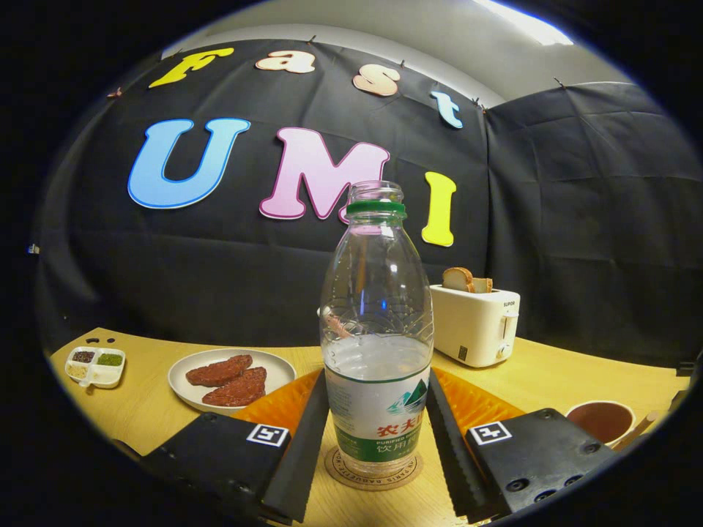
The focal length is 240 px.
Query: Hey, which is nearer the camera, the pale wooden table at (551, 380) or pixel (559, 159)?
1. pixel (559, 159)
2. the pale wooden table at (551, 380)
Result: 2.
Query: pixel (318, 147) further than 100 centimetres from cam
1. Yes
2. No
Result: 2.
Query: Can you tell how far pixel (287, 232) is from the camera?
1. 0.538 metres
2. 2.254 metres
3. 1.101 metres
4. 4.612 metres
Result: 1.
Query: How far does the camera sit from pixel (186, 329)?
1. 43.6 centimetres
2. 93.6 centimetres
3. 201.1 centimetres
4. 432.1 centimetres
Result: 1.
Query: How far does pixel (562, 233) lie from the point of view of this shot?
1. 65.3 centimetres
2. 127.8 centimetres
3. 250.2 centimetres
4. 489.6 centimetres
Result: 1.
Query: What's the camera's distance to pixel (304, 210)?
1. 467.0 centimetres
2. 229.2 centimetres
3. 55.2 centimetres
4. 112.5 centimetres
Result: 3.
